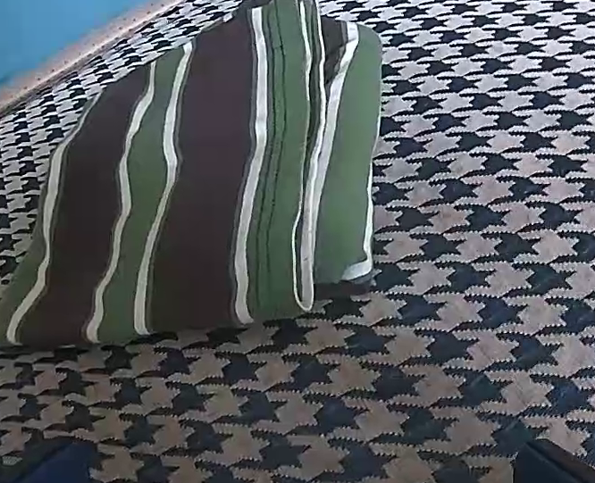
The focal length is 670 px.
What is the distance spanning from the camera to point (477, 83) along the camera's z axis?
34.9 centimetres

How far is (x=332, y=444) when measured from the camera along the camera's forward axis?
9.03 inches

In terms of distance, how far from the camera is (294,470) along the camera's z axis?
22.7 centimetres

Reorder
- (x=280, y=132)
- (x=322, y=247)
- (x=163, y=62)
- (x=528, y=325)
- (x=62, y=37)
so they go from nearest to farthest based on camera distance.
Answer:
1. (x=528, y=325)
2. (x=322, y=247)
3. (x=280, y=132)
4. (x=163, y=62)
5. (x=62, y=37)

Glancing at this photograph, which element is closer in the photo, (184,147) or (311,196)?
(311,196)

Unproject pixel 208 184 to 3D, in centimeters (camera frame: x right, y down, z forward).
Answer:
(-4.1, -2.7, 31.0)

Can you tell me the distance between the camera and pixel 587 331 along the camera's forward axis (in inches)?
9.00

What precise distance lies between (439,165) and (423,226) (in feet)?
0.133

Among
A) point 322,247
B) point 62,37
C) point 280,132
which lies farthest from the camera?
point 62,37

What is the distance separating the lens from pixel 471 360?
0.236 m

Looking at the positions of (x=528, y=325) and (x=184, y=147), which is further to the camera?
(x=184, y=147)

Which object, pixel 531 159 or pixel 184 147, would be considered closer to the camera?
pixel 531 159

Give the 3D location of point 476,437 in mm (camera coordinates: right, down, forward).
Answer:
(61, 66, 215)

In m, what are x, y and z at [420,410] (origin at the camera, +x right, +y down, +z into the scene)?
(0.044, 0.059, 0.228)

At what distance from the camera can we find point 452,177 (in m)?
0.305

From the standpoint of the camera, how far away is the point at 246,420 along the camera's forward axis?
0.247 metres

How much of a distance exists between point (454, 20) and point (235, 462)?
0.302 meters

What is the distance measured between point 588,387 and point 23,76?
1.640 ft

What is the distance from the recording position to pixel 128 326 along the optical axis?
0.926 feet

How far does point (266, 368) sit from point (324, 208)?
0.072m

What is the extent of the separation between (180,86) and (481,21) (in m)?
0.189

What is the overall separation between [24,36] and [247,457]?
1.451 ft

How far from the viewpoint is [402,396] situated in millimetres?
234
